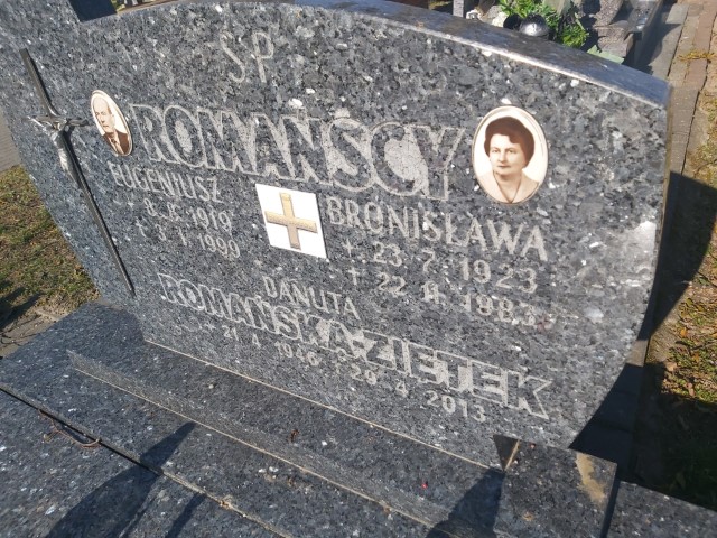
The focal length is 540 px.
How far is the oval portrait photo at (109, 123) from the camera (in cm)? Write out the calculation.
Edge pixels: (95, 90), (127, 156)
Real span: about 15.9 cm
Apparent span = sqrt((127 - 95)^2 + (156 - 90)^2) = 73 px
Depth = focal length * real span / apparent span = 540 * 15.9 / 73 = 117.6 cm
